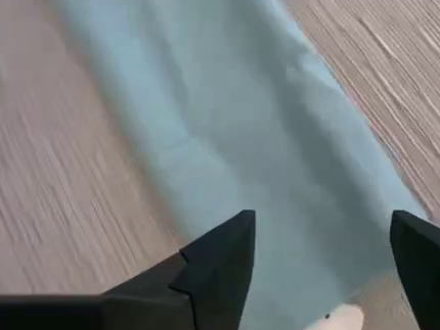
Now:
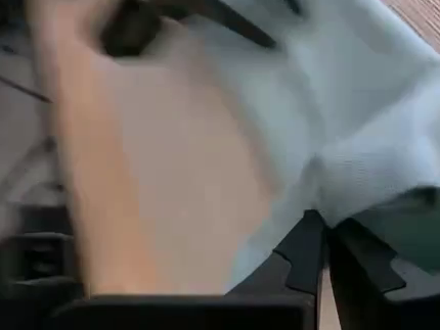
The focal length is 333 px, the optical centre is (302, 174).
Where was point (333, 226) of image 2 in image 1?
on the gripper
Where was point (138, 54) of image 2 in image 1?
moved
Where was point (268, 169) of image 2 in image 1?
[109, 108]
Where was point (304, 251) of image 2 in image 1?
on the gripper
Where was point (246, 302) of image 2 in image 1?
on the gripper
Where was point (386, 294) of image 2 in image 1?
on the gripper
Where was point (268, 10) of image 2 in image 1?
out of view
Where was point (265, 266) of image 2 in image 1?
on the gripper
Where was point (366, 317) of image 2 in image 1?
on the gripper
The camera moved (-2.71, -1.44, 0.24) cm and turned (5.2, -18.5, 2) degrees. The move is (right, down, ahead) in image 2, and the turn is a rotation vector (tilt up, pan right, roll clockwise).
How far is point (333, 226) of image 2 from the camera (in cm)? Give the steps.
In image 1: it moves with the camera, so can't triangulate
Estimated depth ≈ 9.3 cm
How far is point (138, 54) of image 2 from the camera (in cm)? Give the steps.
In image 1: it moved, so can't triangulate
Estimated depth ≈ 23.2 cm
